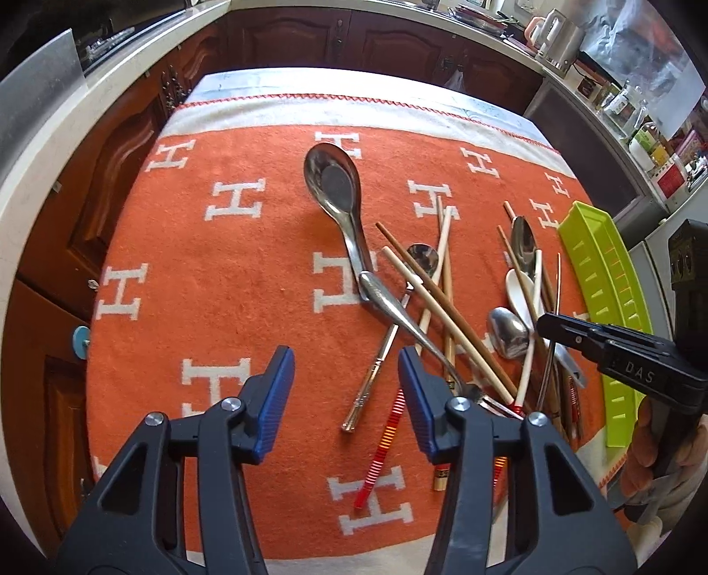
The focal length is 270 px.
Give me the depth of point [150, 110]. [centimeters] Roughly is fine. About 28 cm.
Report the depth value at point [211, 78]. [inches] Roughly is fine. About 12 in.
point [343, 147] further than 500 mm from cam No.
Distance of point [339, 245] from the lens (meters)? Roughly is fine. About 0.20 m.
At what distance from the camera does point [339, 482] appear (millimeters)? About 129 mm.
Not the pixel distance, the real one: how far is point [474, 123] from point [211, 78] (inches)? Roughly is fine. About 17 in.
